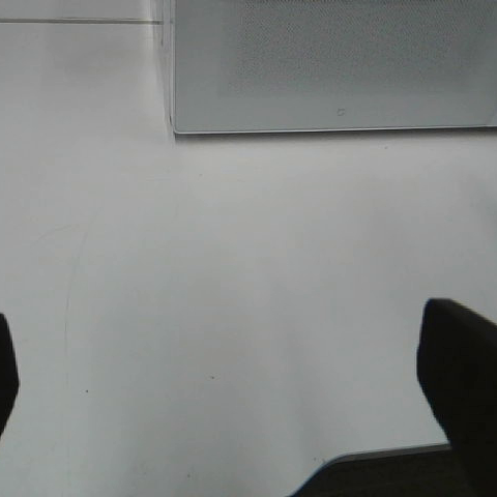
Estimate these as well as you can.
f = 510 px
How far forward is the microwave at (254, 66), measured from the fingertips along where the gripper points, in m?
about 0.391 meters
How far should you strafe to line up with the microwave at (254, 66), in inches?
1.5 inches to the right
